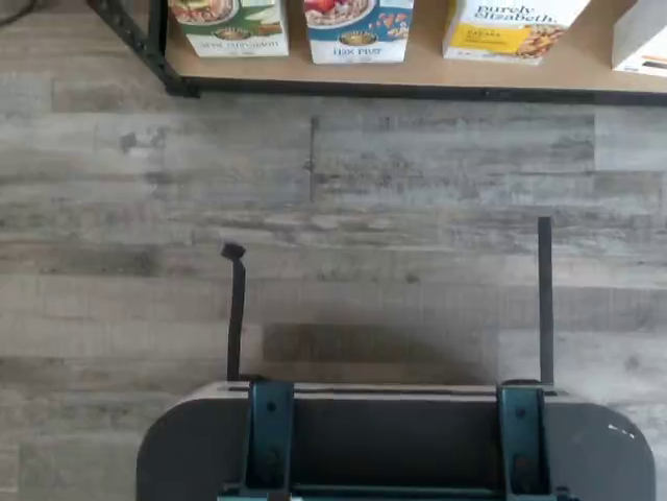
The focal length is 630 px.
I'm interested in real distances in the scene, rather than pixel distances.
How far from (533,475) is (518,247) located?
1.420ft

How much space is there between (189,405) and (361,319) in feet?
1.23

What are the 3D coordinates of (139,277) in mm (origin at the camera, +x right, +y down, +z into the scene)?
(-310, 23, 962)

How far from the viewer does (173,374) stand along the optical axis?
0.96m

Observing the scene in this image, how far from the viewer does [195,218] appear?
0.96 meters

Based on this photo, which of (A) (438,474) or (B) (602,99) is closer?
(A) (438,474)

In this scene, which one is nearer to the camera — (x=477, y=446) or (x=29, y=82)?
(x=477, y=446)

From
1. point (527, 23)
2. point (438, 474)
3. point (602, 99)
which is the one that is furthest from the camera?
point (602, 99)

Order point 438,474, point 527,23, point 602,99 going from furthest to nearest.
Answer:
point 602,99 > point 527,23 > point 438,474

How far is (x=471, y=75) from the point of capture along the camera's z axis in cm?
88.1

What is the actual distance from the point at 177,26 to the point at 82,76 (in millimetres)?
194

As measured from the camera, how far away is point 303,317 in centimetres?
95.2

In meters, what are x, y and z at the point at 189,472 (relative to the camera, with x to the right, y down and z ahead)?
(-0.151, 0.207, 0.624)

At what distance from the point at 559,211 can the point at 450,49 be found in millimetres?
292

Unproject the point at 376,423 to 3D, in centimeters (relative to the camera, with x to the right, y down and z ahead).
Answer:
(3.4, 16.0, 62.4)

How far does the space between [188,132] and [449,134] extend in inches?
15.74

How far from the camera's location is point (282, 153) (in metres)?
0.96

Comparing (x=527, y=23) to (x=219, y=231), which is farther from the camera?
(x=219, y=231)

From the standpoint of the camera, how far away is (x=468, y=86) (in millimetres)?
883

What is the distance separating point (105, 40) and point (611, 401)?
940 mm

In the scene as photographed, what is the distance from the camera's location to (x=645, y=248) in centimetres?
94.3

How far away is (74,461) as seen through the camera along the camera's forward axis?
3.137ft

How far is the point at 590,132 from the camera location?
95.2 cm
